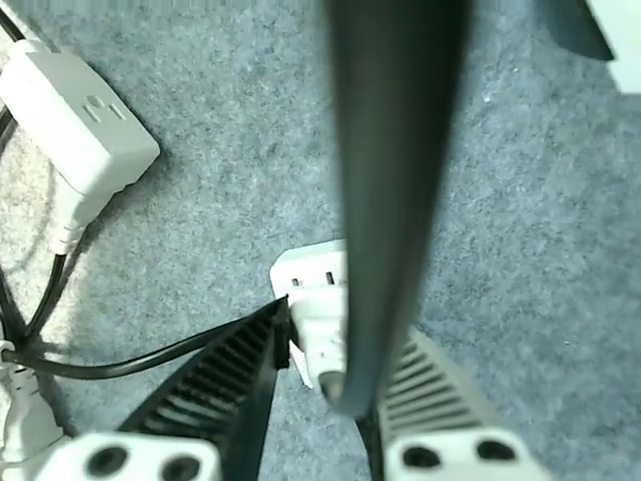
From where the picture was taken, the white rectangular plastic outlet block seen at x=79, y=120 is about 0.15 m away.
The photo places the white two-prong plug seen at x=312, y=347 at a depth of 0.12 m.
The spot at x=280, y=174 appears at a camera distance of 0.17 m.
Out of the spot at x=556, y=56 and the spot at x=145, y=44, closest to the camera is the spot at x=556, y=56.
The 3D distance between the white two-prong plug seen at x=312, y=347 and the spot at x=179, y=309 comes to 0.09 m.
